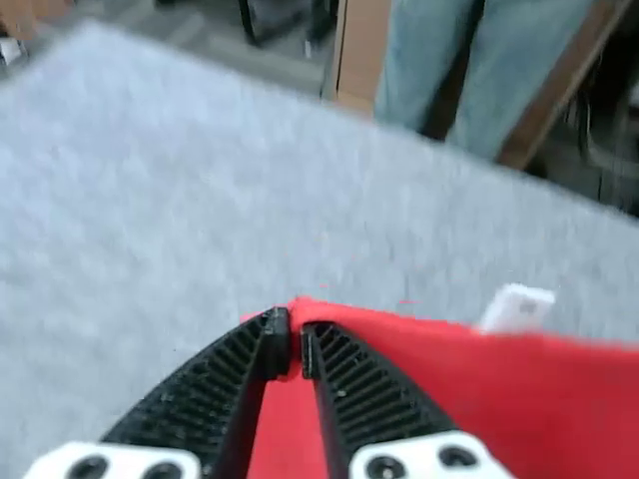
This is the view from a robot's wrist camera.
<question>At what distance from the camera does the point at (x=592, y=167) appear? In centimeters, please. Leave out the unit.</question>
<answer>143.9</answer>
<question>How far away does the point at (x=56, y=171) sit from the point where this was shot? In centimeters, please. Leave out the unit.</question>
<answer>33.8</answer>
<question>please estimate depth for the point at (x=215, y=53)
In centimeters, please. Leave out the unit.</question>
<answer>161.0</answer>
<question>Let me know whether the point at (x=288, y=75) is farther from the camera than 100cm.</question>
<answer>Yes</answer>
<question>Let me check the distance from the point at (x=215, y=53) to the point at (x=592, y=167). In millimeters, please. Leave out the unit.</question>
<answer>1309</answer>
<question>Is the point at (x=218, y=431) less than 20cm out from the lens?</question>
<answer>Yes</answer>
